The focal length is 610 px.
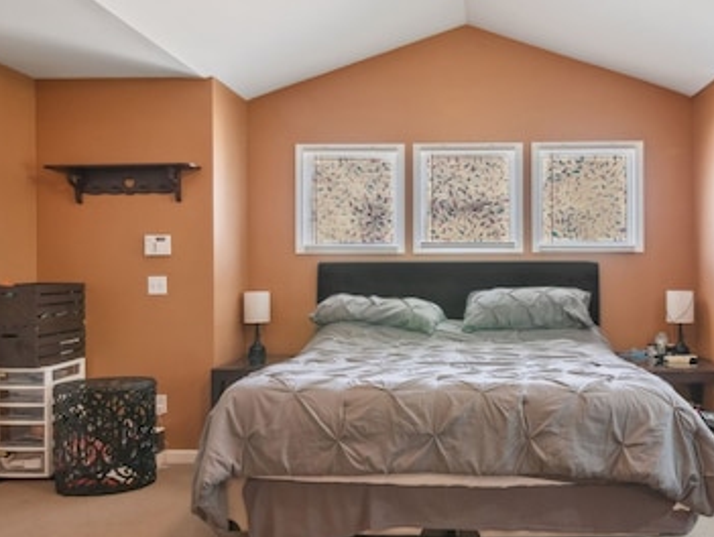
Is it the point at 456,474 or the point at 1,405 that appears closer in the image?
the point at 456,474

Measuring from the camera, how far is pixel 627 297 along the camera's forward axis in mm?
4120

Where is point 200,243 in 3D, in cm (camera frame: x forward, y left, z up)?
(414, 96, 15)

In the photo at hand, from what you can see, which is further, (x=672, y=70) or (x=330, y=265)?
(x=330, y=265)

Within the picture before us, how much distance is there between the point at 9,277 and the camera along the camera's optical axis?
165 inches

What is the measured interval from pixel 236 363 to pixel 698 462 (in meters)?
2.93

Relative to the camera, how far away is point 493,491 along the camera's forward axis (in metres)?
2.38

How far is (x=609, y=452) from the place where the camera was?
2245mm

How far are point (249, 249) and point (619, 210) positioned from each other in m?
2.71

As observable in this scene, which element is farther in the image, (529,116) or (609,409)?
(529,116)

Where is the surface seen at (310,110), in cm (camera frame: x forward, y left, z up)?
(467, 31, 115)

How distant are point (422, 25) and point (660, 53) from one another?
160cm

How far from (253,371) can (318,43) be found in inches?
84.2

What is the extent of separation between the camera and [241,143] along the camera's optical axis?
4.65m

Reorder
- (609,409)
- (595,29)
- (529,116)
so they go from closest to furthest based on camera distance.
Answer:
(609,409), (595,29), (529,116)

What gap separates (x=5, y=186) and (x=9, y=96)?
552 millimetres

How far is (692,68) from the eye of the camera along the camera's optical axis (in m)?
3.62

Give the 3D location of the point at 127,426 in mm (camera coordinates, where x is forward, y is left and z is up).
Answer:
(3661, 1245, -890)

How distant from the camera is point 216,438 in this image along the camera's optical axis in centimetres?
253

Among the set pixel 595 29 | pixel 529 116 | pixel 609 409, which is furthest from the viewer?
pixel 529 116

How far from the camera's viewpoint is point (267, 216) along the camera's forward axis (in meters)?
4.70

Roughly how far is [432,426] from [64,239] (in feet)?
9.87

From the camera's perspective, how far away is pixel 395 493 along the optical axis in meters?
2.45
